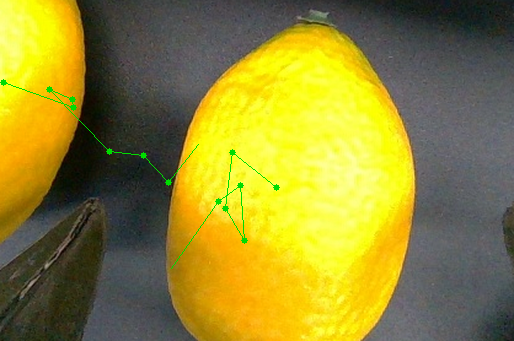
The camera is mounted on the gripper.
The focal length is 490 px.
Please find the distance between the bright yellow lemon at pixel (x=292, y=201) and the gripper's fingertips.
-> 1.0 cm
